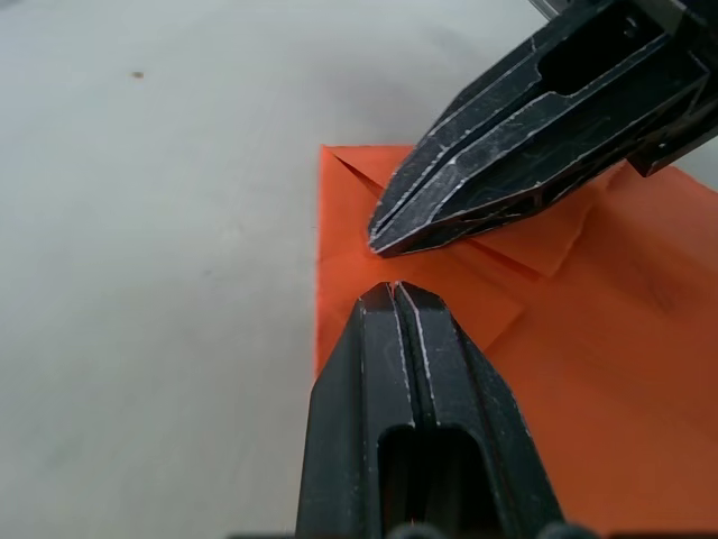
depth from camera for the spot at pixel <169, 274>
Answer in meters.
Approx. 0.114 m.

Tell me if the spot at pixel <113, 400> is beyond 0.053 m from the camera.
Yes.

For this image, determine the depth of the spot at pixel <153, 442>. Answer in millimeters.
Approx. 92 mm.

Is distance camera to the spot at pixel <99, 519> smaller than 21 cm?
Yes.

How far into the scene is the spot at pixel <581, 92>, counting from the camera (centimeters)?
Approx. 8.9 cm.

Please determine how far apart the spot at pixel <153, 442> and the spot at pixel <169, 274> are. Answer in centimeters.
Approx. 4.2 cm.

